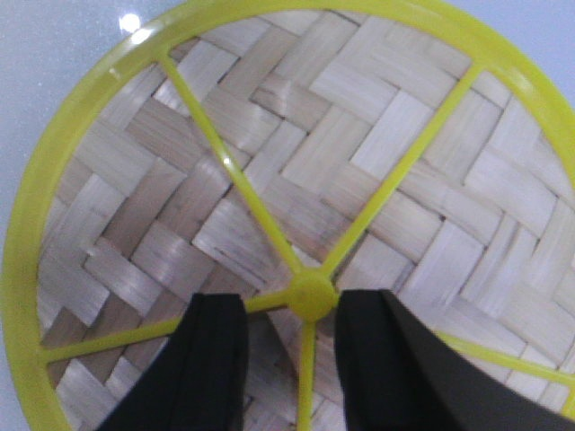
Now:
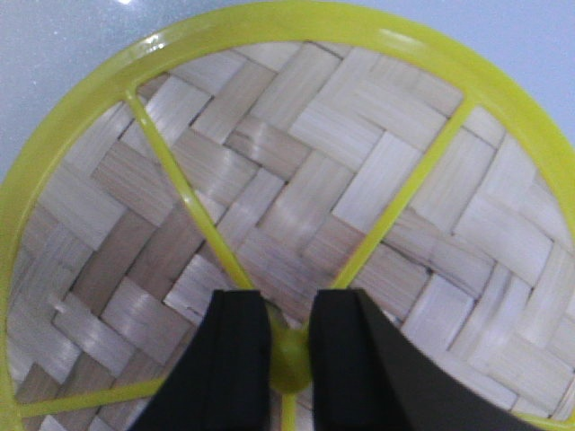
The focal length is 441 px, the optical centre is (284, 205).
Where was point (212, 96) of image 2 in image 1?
[239, 57]
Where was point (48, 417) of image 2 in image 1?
[74, 359]
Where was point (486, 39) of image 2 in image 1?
[491, 18]
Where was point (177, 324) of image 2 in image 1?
[204, 263]
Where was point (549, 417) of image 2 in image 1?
[557, 368]
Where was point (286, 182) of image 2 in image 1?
[307, 133]
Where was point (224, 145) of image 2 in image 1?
[250, 100]
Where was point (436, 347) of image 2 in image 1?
[448, 289]
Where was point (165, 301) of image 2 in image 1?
[193, 242]
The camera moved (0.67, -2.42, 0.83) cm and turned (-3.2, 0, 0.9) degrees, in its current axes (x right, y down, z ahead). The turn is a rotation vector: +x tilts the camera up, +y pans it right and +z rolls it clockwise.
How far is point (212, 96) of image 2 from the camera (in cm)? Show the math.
In image 1: (239, 57)
Lens distortion: small
Without the rotation = (239, 57) rotated by (3.2, 0, -0.9) degrees = (236, 30)
Disparity in y = 30 - 96 = -66 px
Pixels from centre = 30 - 205 = -175 px
Depth = (focal length × move down - pixels from centre × move ahead) / disparity = (441 × (-2.42) - (-175) × 0.83) / (-66) = (-1067.22 - (-145.25)) / (-66) = -921.97 / (-66) = 14.0 cm
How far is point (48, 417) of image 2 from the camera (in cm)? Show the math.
In image 1: (74, 359)
Lens distortion: small
Without the rotation = (74, 359) rotated by (3.2, 0, -0.9) degrees = (80, 335)
Disparity in y = 335 - 417 = -82 px
Pixels from centre = 335 - 205 = 130 px
Depth = (focal length × move down - pixels from centre × move ahead) / disparity = (441 × (-2.42) - 130 × 0.83) / (-82) = (-1067.22 - 107.9) / (-82) = -1175.12 / (-82) = 14.3 cm
